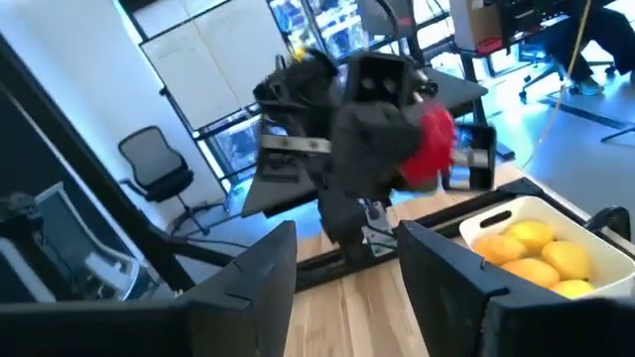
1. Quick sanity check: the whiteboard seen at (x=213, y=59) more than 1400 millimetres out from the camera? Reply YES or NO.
YES
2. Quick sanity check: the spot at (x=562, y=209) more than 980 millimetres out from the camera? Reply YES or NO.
NO
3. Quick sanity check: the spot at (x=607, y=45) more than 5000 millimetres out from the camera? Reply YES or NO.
NO
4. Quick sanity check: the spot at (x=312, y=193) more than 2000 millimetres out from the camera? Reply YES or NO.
NO
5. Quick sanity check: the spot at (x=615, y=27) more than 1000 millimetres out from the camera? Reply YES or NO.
YES
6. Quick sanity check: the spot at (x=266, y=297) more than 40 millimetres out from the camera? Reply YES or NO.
YES
